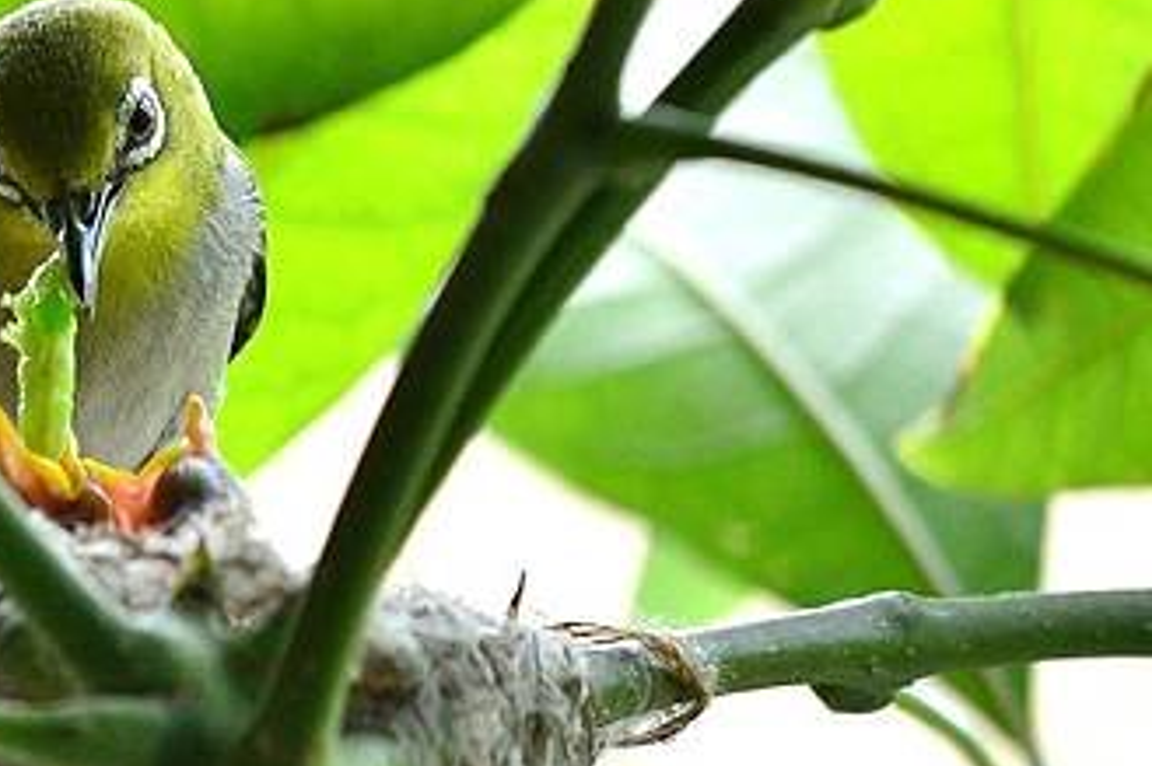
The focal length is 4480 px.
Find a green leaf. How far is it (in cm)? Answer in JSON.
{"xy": [772, 383], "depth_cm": 28.8}
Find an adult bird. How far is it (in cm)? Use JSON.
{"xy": [85, 197], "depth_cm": 29.9}
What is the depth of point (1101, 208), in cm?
23.6
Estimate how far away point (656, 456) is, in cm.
28.2
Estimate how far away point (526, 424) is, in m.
0.281
